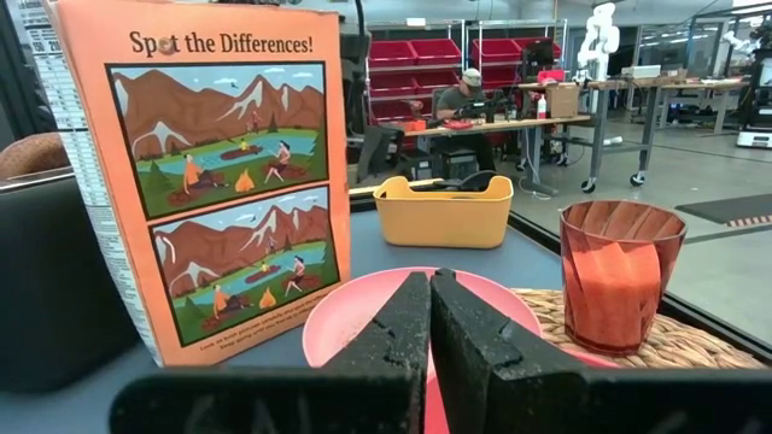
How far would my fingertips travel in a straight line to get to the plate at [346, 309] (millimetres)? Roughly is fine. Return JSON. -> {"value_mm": 273}
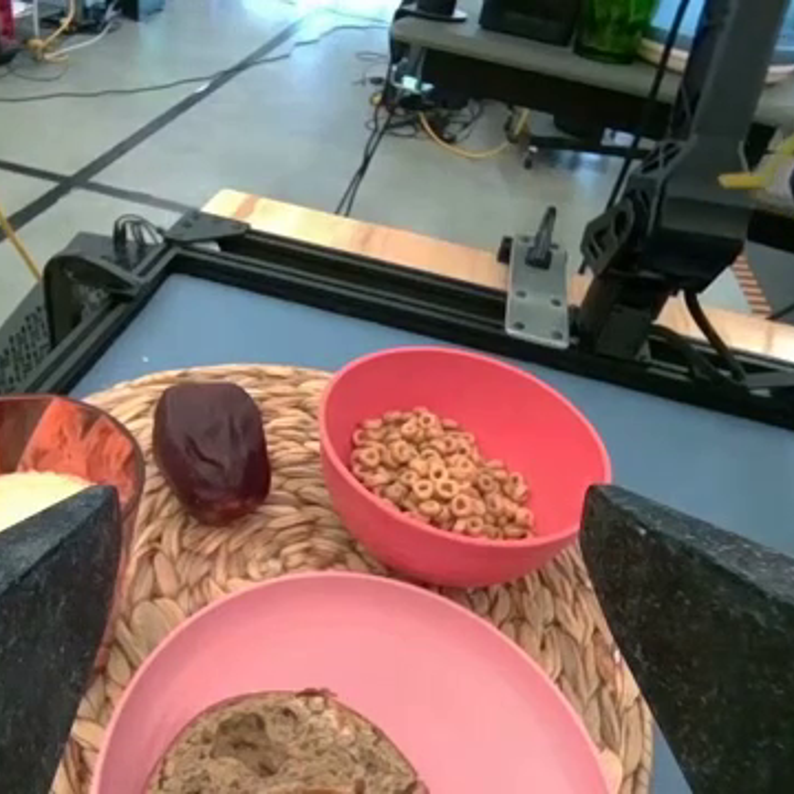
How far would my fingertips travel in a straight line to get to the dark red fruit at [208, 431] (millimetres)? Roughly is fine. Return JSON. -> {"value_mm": 269}
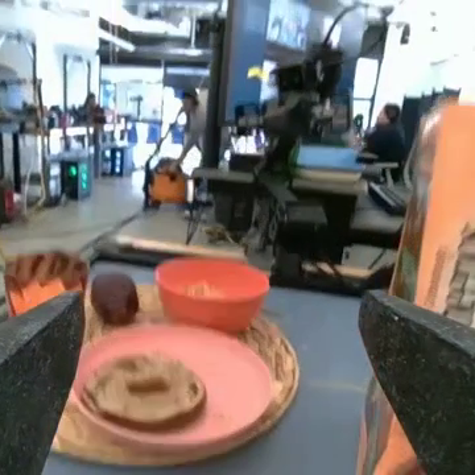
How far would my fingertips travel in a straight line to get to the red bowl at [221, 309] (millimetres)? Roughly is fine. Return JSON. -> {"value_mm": 402}
